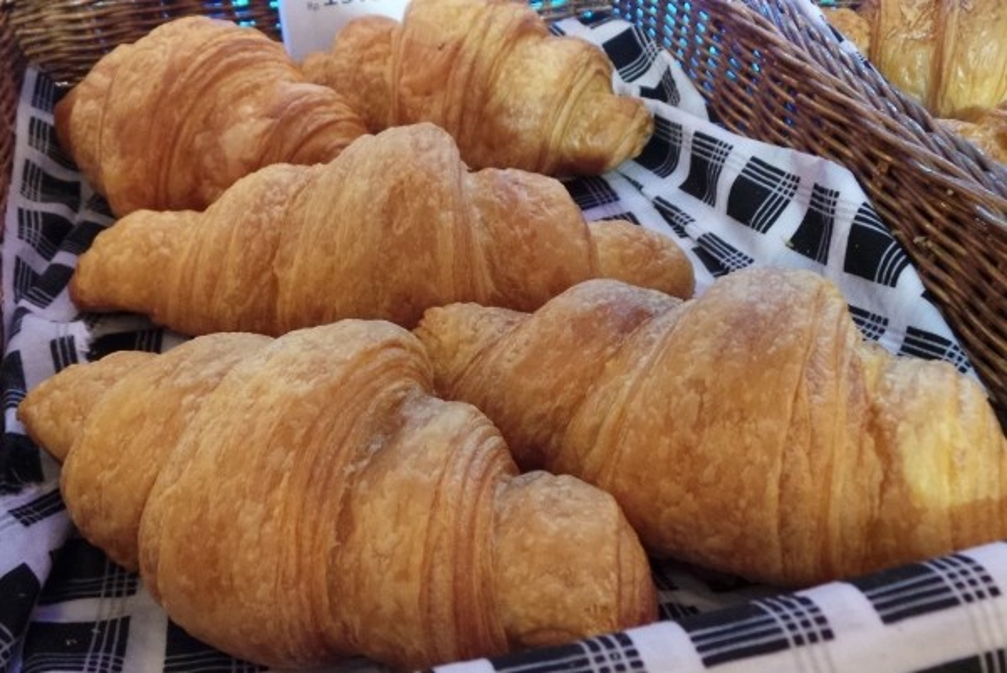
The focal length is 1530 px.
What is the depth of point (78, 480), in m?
0.357
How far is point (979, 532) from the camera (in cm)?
32.4
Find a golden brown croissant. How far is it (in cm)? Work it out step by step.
Pixel: (363, 245)
Edges: (76, 271), (670, 240)
Apparent span = sqrt((670 - 76)^2 + (271 - 240)^2) = 595 px
Real span ≈ 16.0 cm
Distance = focal length * real span / apparent span = 1530 * 16.0 / 595 = 41.1 cm
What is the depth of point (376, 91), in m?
0.507
